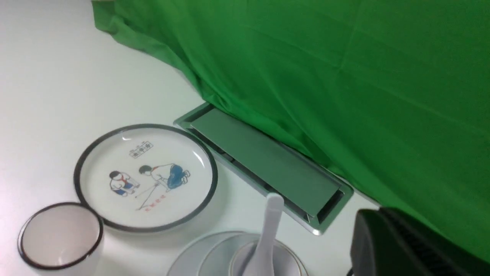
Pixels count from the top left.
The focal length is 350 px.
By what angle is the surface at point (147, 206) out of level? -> 2 deg
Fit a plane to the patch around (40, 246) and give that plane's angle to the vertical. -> 15 deg
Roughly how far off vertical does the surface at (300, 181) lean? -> 89 deg
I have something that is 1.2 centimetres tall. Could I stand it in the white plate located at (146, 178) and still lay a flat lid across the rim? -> Yes
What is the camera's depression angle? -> 46 deg
